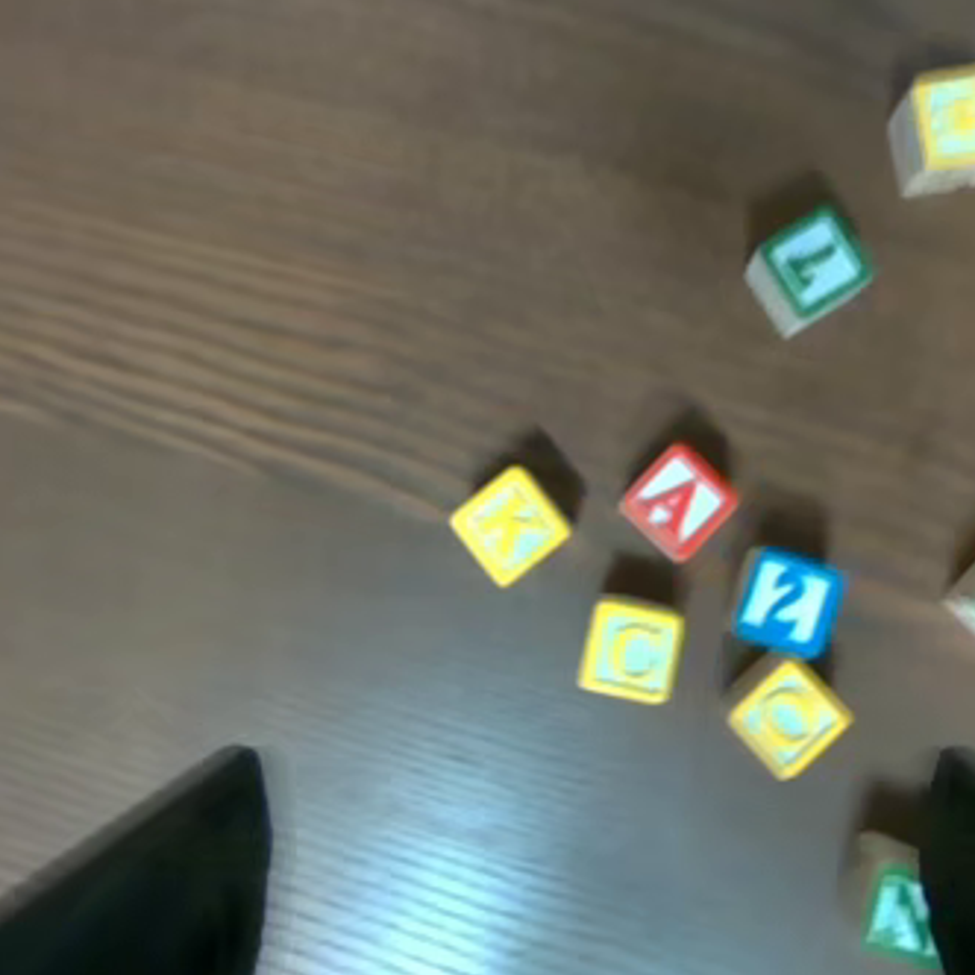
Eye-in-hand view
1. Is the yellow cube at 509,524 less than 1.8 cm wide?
no
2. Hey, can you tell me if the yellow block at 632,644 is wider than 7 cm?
no
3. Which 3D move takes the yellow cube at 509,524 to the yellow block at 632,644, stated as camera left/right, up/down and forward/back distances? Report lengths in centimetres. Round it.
right 4 cm, then down 4 cm, then back 0 cm
